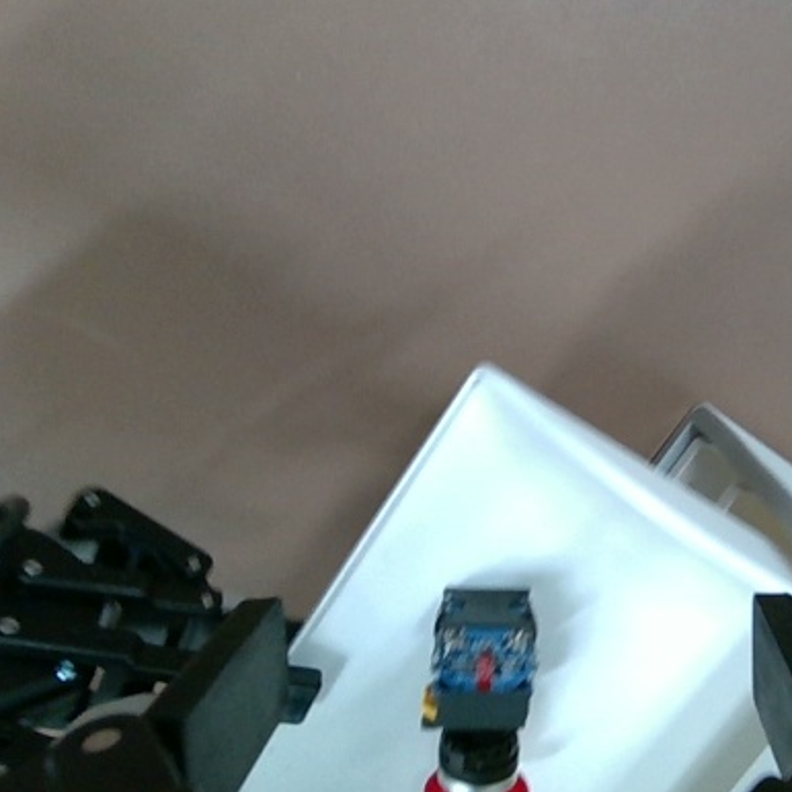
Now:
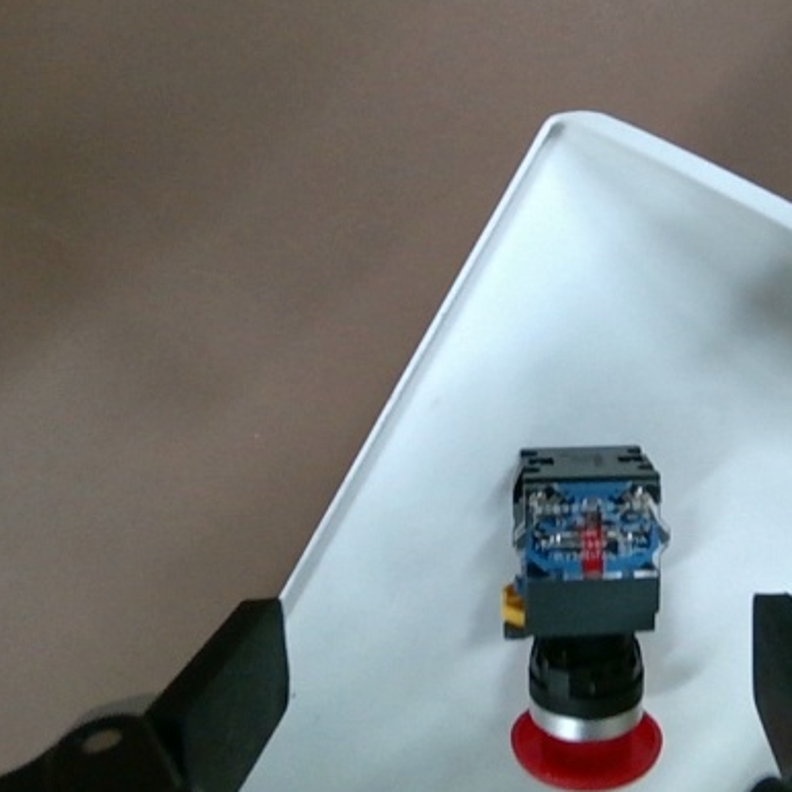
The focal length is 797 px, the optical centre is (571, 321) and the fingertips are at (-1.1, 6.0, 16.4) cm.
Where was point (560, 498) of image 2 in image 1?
[465, 636]
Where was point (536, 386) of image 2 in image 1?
[460, 544]
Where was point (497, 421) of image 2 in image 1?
[430, 567]
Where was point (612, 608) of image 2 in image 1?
[496, 711]
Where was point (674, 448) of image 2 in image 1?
[552, 592]
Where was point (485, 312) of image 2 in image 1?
[426, 493]
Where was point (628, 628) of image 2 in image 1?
[507, 726]
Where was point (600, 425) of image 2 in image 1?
[502, 573]
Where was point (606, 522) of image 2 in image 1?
[494, 656]
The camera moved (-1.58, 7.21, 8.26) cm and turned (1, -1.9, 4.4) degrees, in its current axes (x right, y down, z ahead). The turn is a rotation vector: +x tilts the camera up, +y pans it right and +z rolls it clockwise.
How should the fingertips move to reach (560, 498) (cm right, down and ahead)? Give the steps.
Same point in image 1: (465, 636)
Lens distortion: small
With the camera's turn undone = (465, 636) rotated by (-1, 1.9, -4.4) degrees = (516, 657)
Disparity in y = 657 - 498 = 159 px
Pixels from centre = 657 - 321 = 336 px
Depth = (focal length · move down - pixels from centre · move ahead) / disparity = (797 · 7.21 - 336 · 8.26) / 159 = (5746.37 - 2775.36) / 159 = 2971.01 / 159 = 18.7 cm
Right of the camera = (x - centre x) · depth / focal length = (560 - 571) · 18.7 / 797 = -0.3 cm
Down from the camera = (y - centre y) · depth / focal length = (498 - 321) · 18.7 / 797 = 4.2 cm
From the fingertips = (right, down, depth) - fingertips = (-0.3, 4.2, 18.7) - (-1.1, 6.0, 16.4) = (0.8, -1.8, 2.3) cm
Between the fingers? no
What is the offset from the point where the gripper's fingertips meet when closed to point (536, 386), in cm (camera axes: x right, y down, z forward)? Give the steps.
Same point in image 1: (460, 544)
Lens distortion: small
With the camera's turn undone = (460, 544) rotated by (-1, 1.9, -4.4) degrees = (504, 565)
Disparity in y = 565 - 386 = 179 px
Pixels from centre = 565 - 321 = 244 px
Depth = (focal length · move down - pixels from centre · move ahead) / disparity = (797 · 7.21 - 244 · 8.26) / 179 = (5746.37 - 2015.44) / 179 = 3730.93 / 179 = 20.8 cm
Right of the camera = (x - centre x) · depth / focal length = (536 - 571) · 20.8 / 797 = -0.9 cm
Down from the camera = (y - centre y) · depth / focal length = (386 - 321) · 20.8 / 797 = 1.7 cm
From the fingertips = (right, down, depth) - fingertips = (-0.9, 1.7, 20.8) - (-1.1, 6.0, 16.4) = (0.2, -4.3, 4.4) cm
Between the fingers? no
